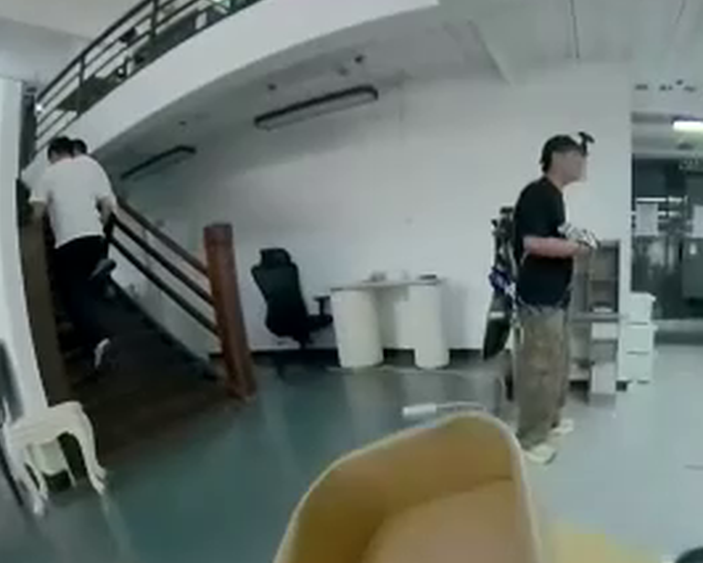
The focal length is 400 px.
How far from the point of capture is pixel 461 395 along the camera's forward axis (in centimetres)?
254.4

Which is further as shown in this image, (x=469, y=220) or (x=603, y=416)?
(x=469, y=220)

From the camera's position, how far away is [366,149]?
3.957 meters

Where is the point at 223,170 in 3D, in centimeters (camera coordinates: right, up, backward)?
(-140.8, 120.8, -472.8)

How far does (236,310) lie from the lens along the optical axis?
327.9cm

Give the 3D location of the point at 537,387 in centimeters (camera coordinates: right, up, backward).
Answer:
(102.3, -57.4, -202.4)

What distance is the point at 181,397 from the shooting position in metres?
3.075

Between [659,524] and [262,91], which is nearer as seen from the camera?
[659,524]

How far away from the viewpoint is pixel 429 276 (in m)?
3.548

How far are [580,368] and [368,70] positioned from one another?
124.61 inches

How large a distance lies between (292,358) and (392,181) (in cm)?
206.9

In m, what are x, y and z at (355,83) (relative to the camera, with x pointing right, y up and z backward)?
(-0.053, 1.815, -3.830)

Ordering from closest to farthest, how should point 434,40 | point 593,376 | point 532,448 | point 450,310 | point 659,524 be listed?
point 659,524 → point 532,448 → point 593,376 → point 434,40 → point 450,310

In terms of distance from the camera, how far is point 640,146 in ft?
13.568

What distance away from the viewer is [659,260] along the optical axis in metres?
4.458

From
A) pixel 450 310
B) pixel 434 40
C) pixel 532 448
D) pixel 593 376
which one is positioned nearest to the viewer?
pixel 532 448

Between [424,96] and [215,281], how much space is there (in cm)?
232.6

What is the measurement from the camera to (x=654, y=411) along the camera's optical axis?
7.181 feet

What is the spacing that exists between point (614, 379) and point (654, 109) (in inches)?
116.82

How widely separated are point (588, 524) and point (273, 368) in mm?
3361

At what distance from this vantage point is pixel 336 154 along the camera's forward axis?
4.097 meters

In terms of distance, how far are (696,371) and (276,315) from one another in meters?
4.298

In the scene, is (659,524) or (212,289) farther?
(212,289)
